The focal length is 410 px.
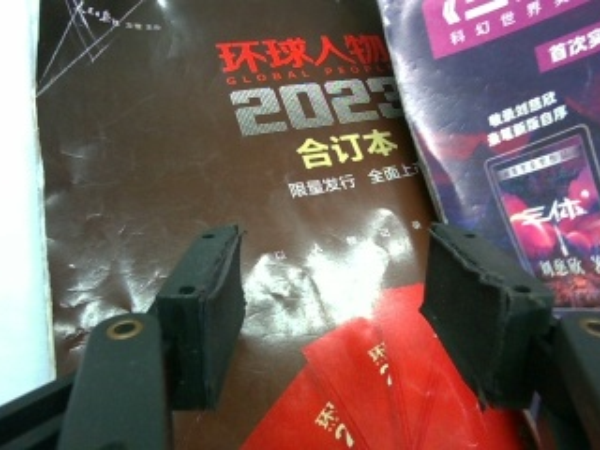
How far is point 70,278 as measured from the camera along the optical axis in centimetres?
11.6

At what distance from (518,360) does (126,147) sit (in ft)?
0.425

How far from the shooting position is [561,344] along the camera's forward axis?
65mm

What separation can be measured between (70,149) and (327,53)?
11.2cm

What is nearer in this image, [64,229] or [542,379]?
[542,379]

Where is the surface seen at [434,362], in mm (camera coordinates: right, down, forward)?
(41, 42, 124)

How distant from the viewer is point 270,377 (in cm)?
11.5

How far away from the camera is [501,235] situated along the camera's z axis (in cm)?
14.0

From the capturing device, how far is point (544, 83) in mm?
130

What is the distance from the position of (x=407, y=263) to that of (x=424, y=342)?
0.089 ft

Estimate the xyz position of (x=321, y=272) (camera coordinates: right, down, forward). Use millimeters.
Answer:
(7, 16, 132)

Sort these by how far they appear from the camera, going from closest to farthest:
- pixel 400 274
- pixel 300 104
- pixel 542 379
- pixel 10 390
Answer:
pixel 542 379
pixel 10 390
pixel 400 274
pixel 300 104

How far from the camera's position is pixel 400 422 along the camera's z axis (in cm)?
11.4

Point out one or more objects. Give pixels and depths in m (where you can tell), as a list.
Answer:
- purple cover (561, 141)
- brown magazine (214, 169): 0.143 m

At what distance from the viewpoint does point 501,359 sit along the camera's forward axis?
0.238 feet

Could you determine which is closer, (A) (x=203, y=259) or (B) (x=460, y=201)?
(A) (x=203, y=259)

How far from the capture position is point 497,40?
13.8 cm

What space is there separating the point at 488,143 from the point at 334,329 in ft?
0.275
